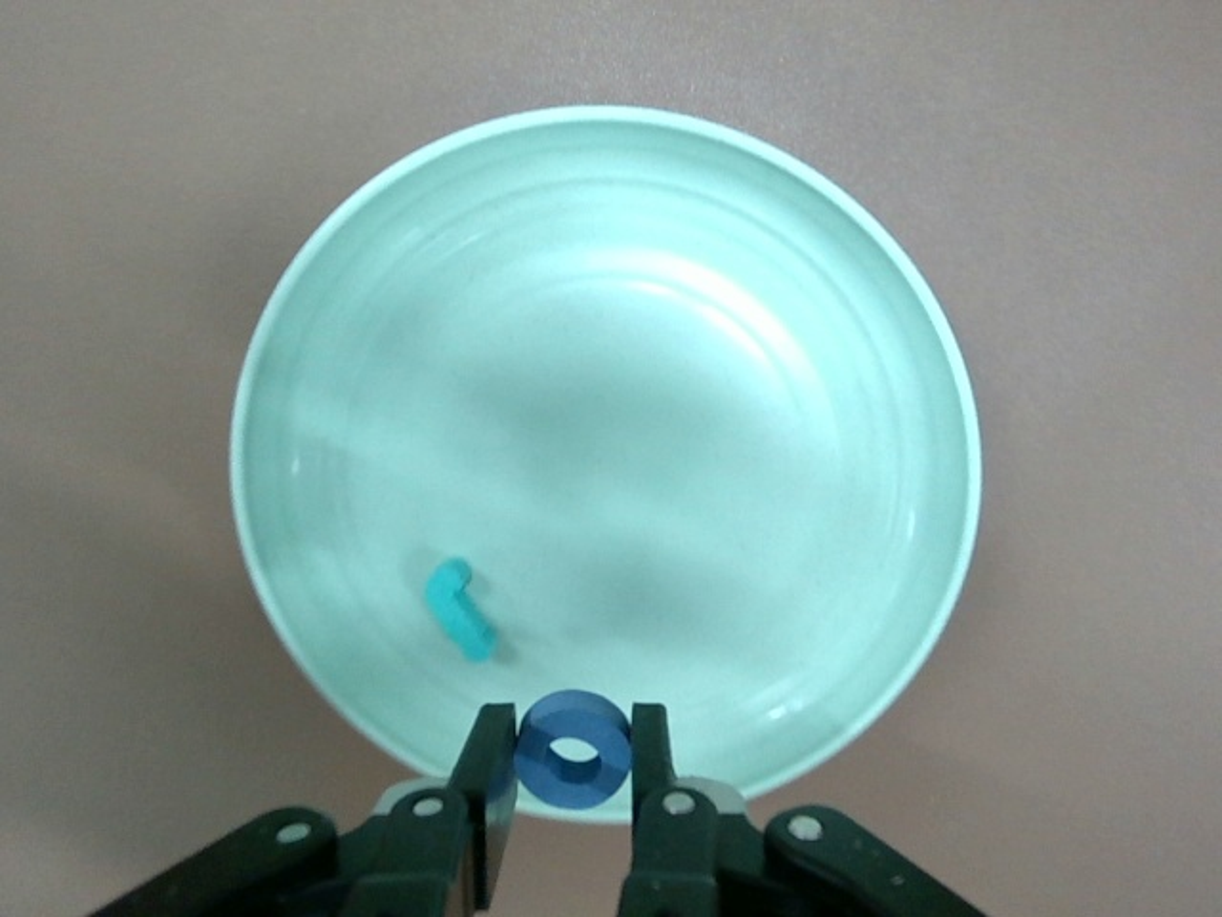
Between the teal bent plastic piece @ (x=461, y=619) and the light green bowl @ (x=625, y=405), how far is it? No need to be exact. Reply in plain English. Just about 81 mm.
